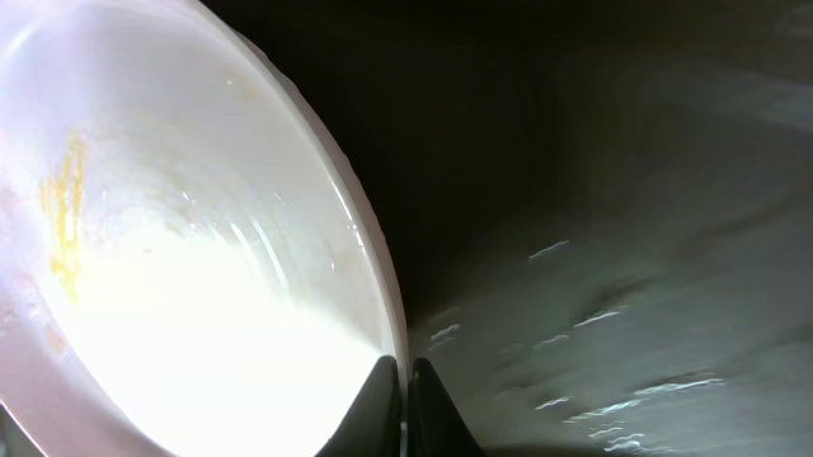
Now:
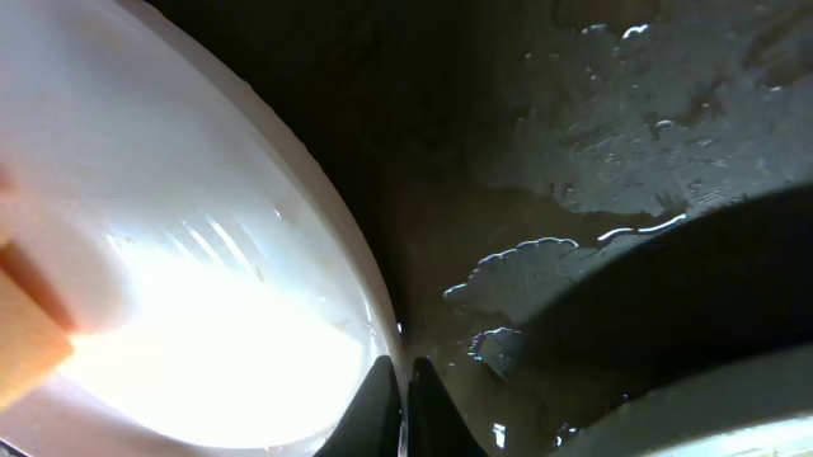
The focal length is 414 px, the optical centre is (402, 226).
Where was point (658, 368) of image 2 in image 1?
out of view
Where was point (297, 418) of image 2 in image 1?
out of view
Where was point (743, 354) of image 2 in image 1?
out of view
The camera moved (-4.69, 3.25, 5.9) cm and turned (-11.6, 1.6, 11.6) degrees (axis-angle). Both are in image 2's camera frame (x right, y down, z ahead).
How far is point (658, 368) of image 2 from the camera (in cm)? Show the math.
Same point in image 1: out of view, so can't triangulate
Depth by eye ≈ 9.5 cm
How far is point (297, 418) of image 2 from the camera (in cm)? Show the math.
Same point in image 1: out of view, so can't triangulate
Depth by eye ≈ 13.0 cm
